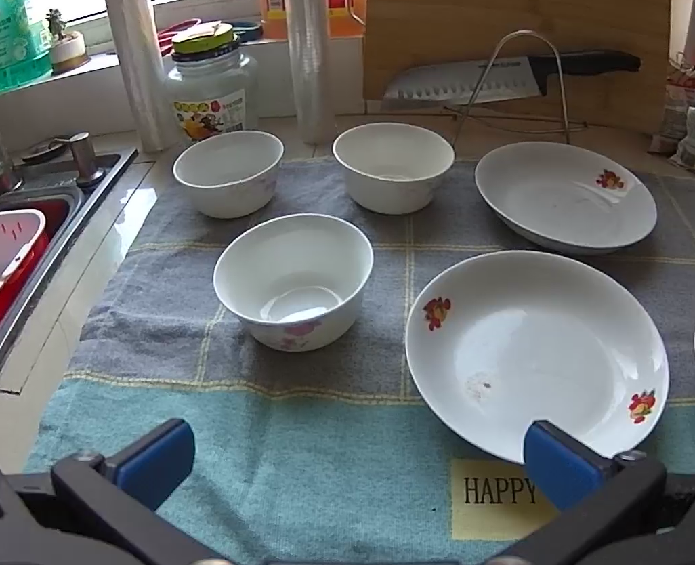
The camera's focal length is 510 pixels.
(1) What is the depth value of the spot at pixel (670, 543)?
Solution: 5.5 cm
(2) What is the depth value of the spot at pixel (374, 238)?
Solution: 44.7 cm
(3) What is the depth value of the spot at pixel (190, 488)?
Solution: 28.3 cm
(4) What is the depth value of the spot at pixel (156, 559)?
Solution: 6.2 cm
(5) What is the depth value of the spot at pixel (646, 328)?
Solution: 31.2 cm
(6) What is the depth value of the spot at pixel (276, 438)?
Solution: 30.4 cm
